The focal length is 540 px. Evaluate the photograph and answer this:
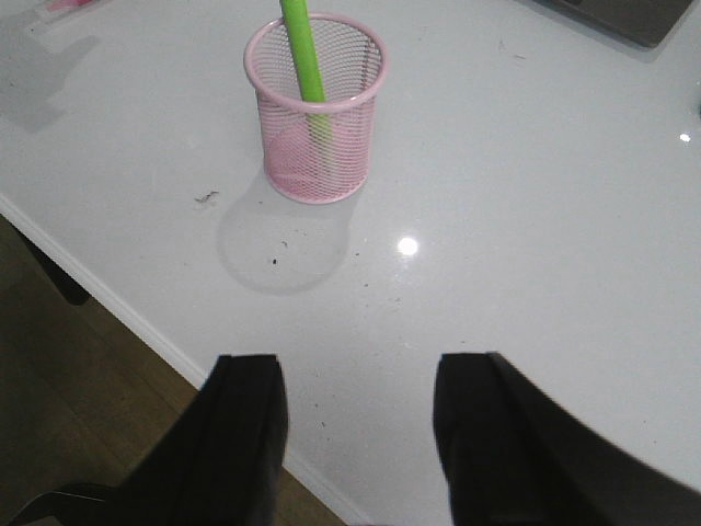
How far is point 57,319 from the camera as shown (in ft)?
3.929

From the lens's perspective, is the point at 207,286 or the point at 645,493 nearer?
the point at 645,493

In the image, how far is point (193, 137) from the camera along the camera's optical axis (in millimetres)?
432

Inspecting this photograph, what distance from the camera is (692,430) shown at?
0.328 m

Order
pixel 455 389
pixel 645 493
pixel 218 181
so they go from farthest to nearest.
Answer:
pixel 218 181
pixel 455 389
pixel 645 493

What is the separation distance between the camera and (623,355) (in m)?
0.352

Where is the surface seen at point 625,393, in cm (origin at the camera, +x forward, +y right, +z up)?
(33.8, 17.3, -8.9)

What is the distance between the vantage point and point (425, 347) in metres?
0.349

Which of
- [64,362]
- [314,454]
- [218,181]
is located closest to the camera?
[314,454]

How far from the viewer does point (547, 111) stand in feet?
1.526

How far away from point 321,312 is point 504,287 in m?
0.128

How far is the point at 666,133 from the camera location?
1.499 feet

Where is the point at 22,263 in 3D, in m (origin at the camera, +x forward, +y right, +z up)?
(1.265, -0.755, -0.031)

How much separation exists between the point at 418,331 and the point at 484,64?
27.3 cm

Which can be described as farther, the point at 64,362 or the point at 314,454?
the point at 64,362

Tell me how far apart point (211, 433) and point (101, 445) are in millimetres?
1137

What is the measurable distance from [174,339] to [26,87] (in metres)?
0.271

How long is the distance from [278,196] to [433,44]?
0.734 feet

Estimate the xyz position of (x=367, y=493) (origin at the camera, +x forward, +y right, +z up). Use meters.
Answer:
(0.303, 0.011, -0.136)

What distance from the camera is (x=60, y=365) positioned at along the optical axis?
3.753ft

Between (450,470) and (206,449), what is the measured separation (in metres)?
0.043

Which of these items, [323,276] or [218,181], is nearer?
[323,276]

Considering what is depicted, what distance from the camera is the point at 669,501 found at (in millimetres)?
67
